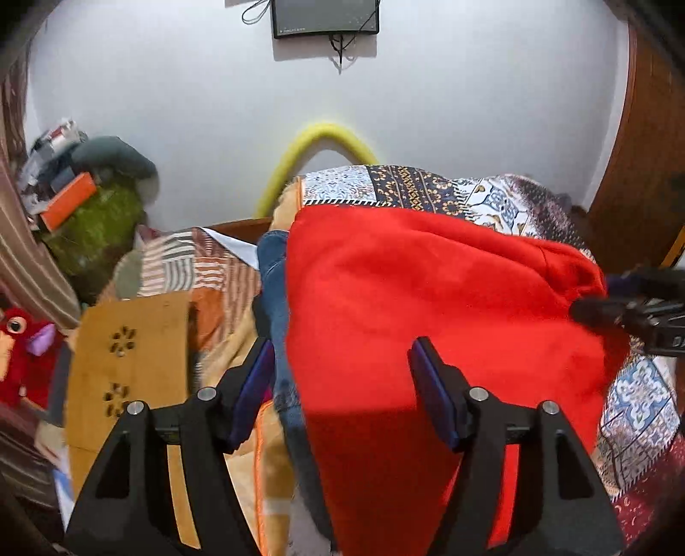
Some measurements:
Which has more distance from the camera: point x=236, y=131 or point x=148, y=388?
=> point x=236, y=131
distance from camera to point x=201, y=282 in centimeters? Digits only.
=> 60
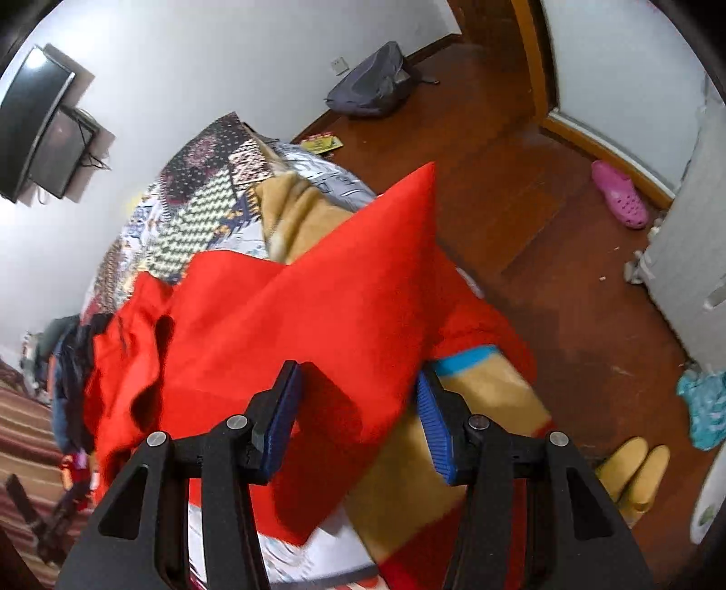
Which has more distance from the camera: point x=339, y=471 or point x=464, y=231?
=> point x=464, y=231
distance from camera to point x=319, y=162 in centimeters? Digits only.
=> 51
